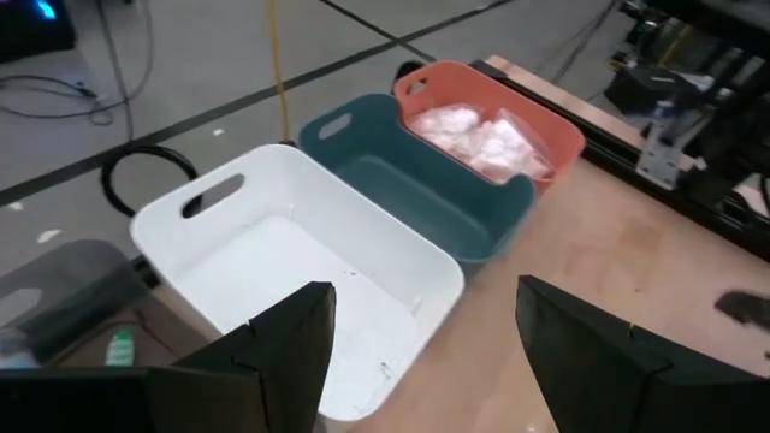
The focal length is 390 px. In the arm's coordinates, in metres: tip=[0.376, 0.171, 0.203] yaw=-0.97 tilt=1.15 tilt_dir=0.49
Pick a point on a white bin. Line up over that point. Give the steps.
White bin: pixel (290, 257)
Going straight down, the gripper lands: below the image
Gap right in the image ≈ -0.055 m
Gap up in the image ≈ 0.159 m
Image right, in the arm's axes = (cos(yaw), sin(yaw)) = (cos(-0.97), sin(-0.97)) = (0.565, -0.825)
Image up, in the arm's axes = (-sin(yaw), cos(yaw)) = (0.825, 0.565)
Move = gap right × image right + gap up × image up = -0.055 × (0.565, -0.825) + 0.159 × (0.825, 0.565) = (0.100, 0.135) m
Goal = tip + move = (0.376, 0.171) + (0.100, 0.135) = (0.476, 0.306) m
Length of the move = √(0.100² + 0.135²) = 0.168 m
Lined up before moving (within 0.02 m)? 0.168 ≥ 0.02, so no
